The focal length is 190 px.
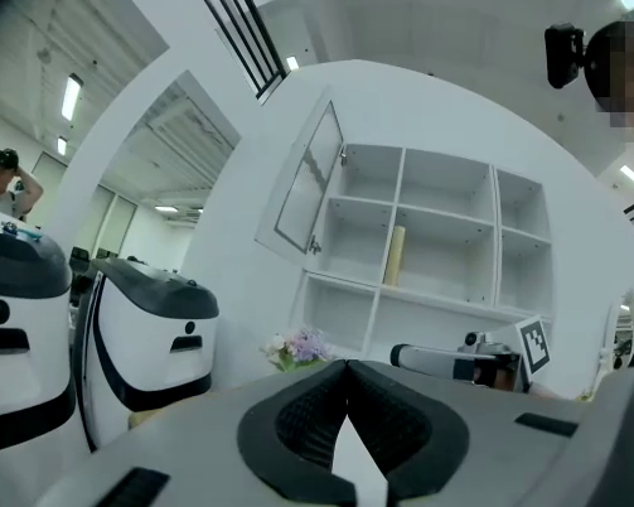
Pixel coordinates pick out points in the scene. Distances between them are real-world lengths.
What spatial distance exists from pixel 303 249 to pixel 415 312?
594mm

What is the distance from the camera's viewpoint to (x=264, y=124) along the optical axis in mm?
1669

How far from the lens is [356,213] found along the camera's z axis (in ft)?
2.871

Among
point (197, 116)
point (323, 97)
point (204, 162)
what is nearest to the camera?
point (323, 97)

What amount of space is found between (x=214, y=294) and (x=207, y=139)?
1.976m

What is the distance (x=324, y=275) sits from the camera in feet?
2.316

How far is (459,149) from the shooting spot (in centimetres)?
98.1

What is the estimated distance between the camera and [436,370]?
14.3 cm

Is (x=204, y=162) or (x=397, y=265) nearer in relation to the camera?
(x=397, y=265)

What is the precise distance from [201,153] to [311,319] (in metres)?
2.745

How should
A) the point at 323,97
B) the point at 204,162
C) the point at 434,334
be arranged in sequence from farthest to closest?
the point at 204,162, the point at 434,334, the point at 323,97

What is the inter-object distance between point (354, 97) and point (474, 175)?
4.257 ft

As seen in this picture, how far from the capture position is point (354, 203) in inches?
31.41

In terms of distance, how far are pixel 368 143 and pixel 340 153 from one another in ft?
0.490

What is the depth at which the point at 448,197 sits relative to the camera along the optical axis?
34.81 inches

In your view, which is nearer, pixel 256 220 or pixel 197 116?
pixel 256 220

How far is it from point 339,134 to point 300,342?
861 mm

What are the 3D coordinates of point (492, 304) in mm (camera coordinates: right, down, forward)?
(599, 169, 481)

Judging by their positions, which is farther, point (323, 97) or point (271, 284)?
point (271, 284)

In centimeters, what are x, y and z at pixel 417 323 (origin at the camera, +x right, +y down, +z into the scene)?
(46.5, 32.5, 77.4)

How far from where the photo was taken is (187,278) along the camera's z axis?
4.481 feet

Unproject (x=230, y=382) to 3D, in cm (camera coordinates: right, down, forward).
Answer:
(-56.1, 78.0, 99.8)

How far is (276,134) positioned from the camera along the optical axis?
1538mm
